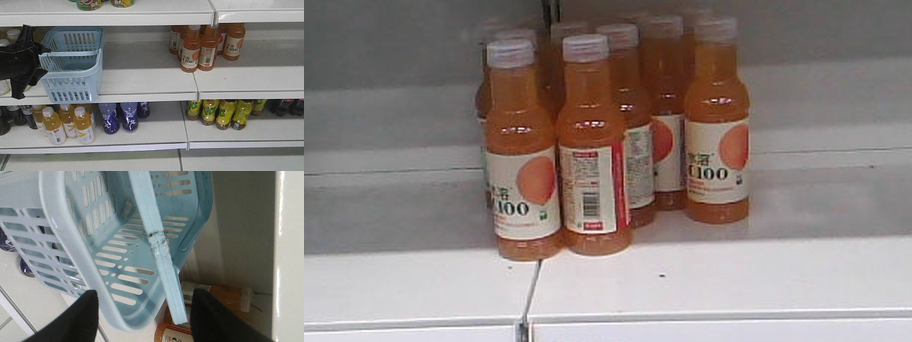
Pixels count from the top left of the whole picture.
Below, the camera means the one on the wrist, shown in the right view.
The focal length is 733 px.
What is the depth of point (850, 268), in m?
0.622
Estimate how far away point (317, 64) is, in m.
0.868
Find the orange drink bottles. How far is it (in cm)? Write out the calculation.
Pixel: (589, 135)
Edges: (582, 34), (599, 255)
Size in pixels = √((599 - 582)² + (255 - 34)²) = 222 px
Real size ≈ 19.9 cm
Depth = focal length × real size / size in pixels = 733 × 19.9 / 222 = 65.7 cm
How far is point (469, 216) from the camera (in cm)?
79.1
